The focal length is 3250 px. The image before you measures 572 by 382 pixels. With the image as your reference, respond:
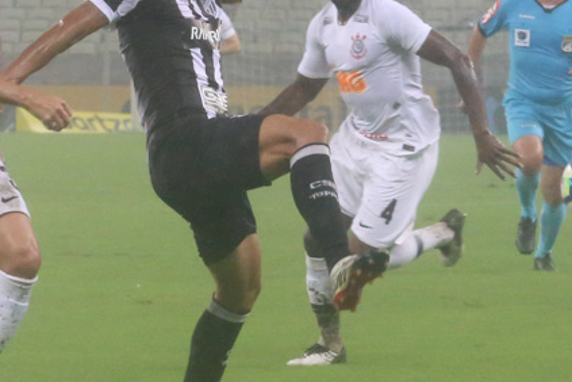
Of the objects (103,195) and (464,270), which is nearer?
(464,270)

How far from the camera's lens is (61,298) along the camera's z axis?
19.9 m

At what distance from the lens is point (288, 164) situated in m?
10.6

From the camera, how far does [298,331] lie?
58.0 feet

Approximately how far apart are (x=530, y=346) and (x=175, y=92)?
555cm

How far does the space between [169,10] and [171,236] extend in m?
15.6

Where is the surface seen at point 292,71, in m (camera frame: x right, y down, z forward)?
(0.12, -2.10, 57.07)

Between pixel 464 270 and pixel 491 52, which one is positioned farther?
pixel 491 52

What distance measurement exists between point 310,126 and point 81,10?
3.70 ft

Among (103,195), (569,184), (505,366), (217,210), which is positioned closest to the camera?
(217,210)

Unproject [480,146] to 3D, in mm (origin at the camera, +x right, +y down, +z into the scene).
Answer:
(887, -200, 14834)

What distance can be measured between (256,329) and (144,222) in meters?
11.3

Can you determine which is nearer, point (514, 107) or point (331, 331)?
point (331, 331)

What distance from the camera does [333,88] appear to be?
53.5 m

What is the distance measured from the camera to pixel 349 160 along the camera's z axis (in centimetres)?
1781

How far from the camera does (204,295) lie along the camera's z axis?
20.2m

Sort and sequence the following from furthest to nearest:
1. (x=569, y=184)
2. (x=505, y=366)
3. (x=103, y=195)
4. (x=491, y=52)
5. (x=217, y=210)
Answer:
1. (x=491, y=52)
2. (x=103, y=195)
3. (x=569, y=184)
4. (x=505, y=366)
5. (x=217, y=210)

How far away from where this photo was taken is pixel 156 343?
1673 centimetres

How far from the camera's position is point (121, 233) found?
89.4ft

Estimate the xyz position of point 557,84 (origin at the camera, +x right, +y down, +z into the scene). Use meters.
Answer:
(1.98, -0.77, 23.74)

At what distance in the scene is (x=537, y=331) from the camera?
17.6 m

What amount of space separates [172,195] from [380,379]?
11.6ft

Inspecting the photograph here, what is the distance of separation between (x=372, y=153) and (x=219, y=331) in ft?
18.9
